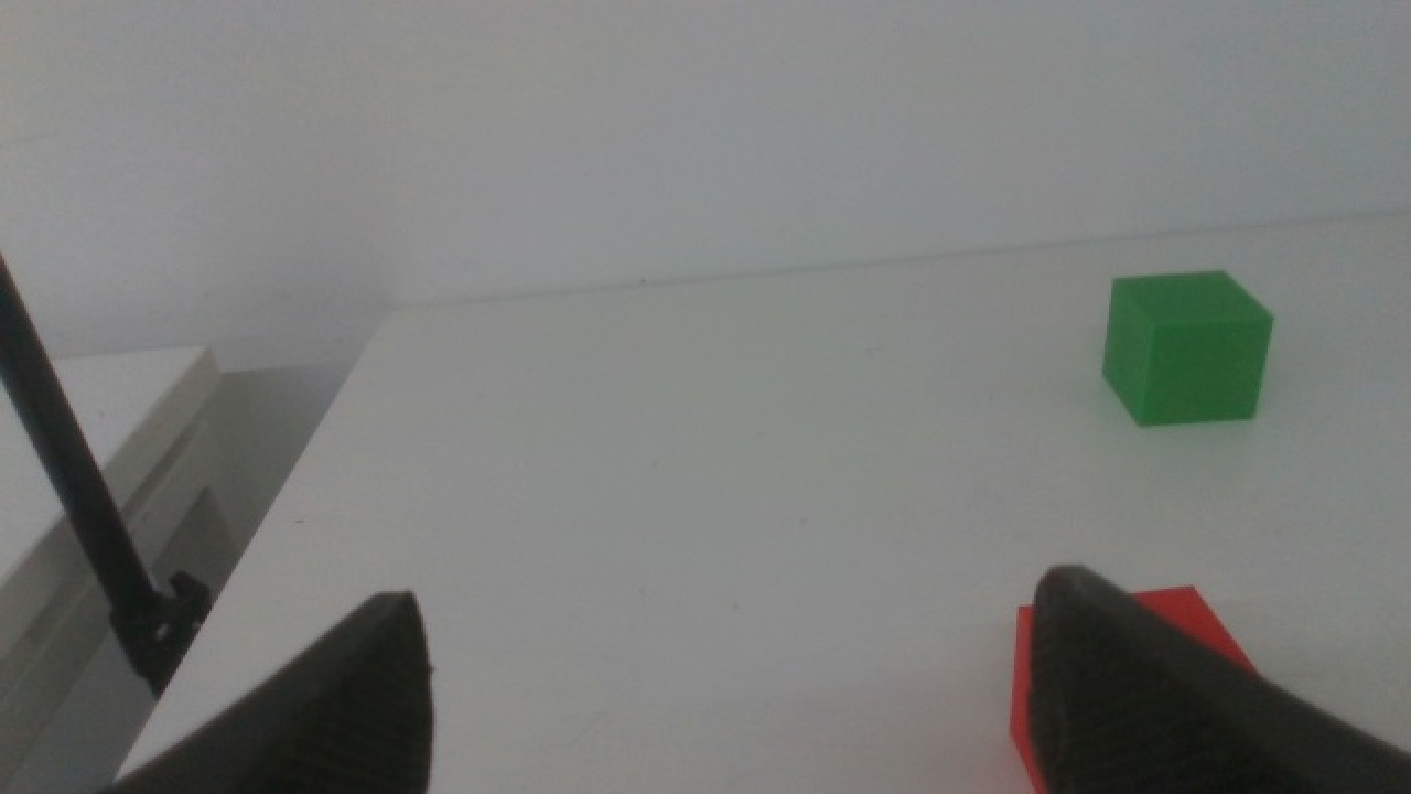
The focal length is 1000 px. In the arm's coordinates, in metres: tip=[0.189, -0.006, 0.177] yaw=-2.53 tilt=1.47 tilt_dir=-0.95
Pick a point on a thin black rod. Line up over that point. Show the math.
Thin black rod: pixel (91, 508)
Where the gripper would land: below the image
Error right in the image ≈ -0.281 m
Error up in the image ≈ 0.274 m
Image right, in the arm's axes = (cos(yaw), sin(yaw)) = (cos(-2.53), sin(-2.53)) = (-0.819, -0.574)
Image up, in the arm's axes = (-sin(yaw), cos(yaw)) = (0.574, -0.819)
Move = error right * image right + error up * image up = -0.281 * (-0.819, -0.574) + 0.274 * (0.574, -0.819) = (0.387, -0.063) m
Target = tip + move = (0.189, -0.006) + (0.387, -0.063) = (0.576, -0.069) m
Length of the move = sqrt(0.387^2 + (-0.063)^2) = 0.392 m
Lined up already (within 0.02 m)? 0.392 >= 0.02, so no
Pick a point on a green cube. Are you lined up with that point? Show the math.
Green cube: pixel (1189, 349)
Where the gripper would land: below the image
Error right in the image ≈ 0.197 m
Error up in the image ≈ 0.300 m
Image right, in the arm's axes = (cos(yaw), sin(yaw)) = (cos(-2.53), sin(-2.53)) = (-0.819, -0.574)
Image up, in the arm's axes = (-sin(yaw), cos(yaw)) = (0.574, -0.819)
Move = error right * image right + error up * image up = 0.197 * (-0.819, -0.574) + 0.300 * (0.574, -0.819) = (0.011, -0.359) m
Target = tip + move = (0.189, -0.006) + (0.011, -0.359) = (0.200, -0.365) m
Length of the move = sqrt(0.011^2 + (-0.359)^2) = 0.359 m
Lined up (within 0.02 m)? 0.359 >= 0.02, so no
